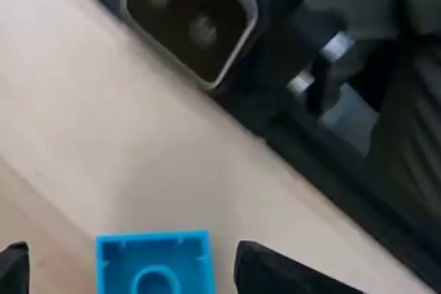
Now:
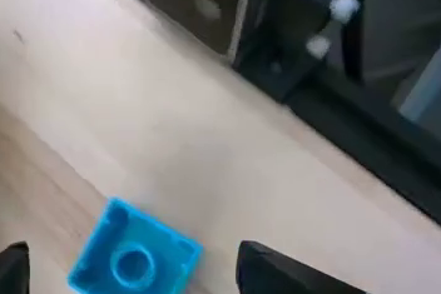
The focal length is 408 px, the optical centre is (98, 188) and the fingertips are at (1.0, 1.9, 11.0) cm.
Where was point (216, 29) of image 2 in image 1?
[205, 55]
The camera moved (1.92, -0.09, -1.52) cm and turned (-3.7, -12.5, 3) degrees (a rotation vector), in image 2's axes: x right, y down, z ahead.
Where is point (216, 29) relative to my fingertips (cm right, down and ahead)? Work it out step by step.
In image 1: (205, 55)
Lens distortion: small
Corrected for the turn = (205, 55) rotated by (3.7, 12.5, -3) degrees = (303, 3)
Disparity in x = 303 - 216 = 87 px
Pixels from centre = 303 - 98 = 205 px
Depth = (focal length × move right - pixels from centre × move ahead) / disparity = (408 × 1.92 - 205 × (-1.52)) / 87 = (783.36 - (-311.6)) / 87 = 1094.96 / 87 = 12.6 cm
Right of the camera = (x - centre x) × depth / focal length = (216 - 98) × 12.6 / 408 = 3.6 cm
Down from the camera = (y - centre y) × depth / focal length = (29 - 188) × 12.6 / 408 = -4.9 cm
Offset = (right, down, depth) - fingertips = (3.6, -4.9, 12.6) - (1.0, 1.9, 11.0) = (2.6, -6.8, 1.6) cm
Between the fingers? no
